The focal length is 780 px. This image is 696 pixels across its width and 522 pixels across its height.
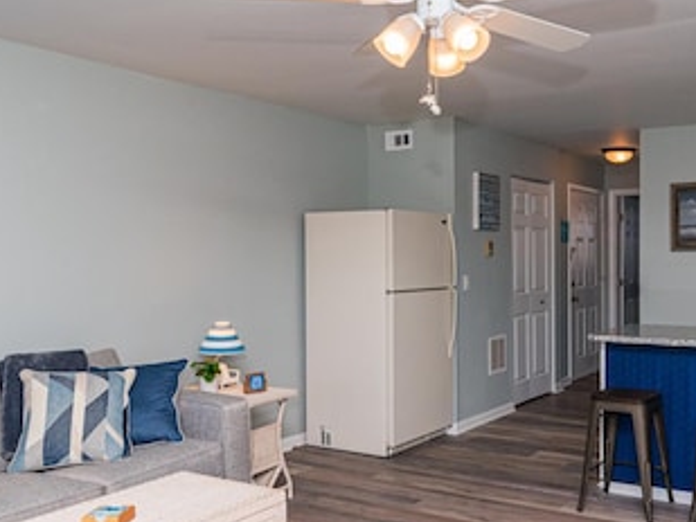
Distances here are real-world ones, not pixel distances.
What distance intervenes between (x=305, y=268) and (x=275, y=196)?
1.85ft

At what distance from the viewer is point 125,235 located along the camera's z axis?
4.49 metres

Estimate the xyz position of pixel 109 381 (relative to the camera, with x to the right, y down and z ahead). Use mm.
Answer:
(-1045, 544, 3621)

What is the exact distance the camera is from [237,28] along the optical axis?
143 inches

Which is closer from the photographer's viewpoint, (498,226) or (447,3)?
(447,3)

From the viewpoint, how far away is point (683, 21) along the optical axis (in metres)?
3.29

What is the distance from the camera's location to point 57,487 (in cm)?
312

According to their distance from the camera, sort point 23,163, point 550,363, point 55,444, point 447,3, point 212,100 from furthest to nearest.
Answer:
point 550,363 → point 212,100 → point 23,163 → point 55,444 → point 447,3

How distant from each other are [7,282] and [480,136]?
11.7ft

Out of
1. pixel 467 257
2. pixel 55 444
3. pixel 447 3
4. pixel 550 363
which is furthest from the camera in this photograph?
pixel 550 363

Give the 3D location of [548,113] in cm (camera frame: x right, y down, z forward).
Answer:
(144, -105, 546)

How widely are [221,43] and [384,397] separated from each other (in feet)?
8.11

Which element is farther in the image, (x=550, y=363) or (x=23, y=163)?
(x=550, y=363)

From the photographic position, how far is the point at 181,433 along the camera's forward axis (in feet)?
12.6

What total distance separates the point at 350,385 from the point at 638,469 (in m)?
2.09

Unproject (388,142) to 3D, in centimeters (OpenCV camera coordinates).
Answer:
(34, -91, 613)

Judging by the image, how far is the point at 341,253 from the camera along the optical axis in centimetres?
538

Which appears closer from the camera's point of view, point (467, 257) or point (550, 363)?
point (467, 257)

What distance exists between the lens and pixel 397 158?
240 inches

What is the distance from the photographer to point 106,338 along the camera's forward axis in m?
4.37

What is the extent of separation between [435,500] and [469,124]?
9.67 ft

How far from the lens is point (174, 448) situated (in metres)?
3.64

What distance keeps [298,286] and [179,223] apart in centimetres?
111
